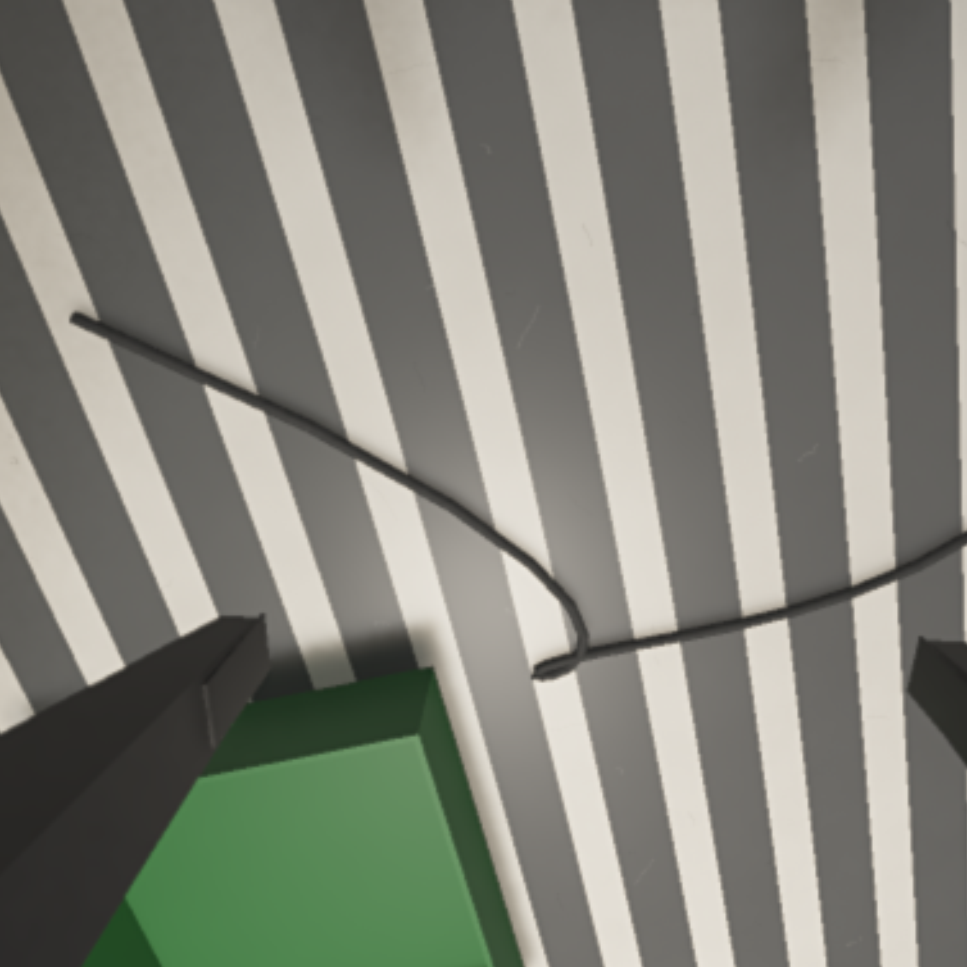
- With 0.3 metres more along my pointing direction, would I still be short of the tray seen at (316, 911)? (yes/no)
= no
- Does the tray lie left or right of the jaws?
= left
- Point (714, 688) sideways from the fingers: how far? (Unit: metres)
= right 0.067
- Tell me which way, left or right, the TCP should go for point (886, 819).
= right
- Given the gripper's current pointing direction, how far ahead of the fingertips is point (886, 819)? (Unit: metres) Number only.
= 0.160
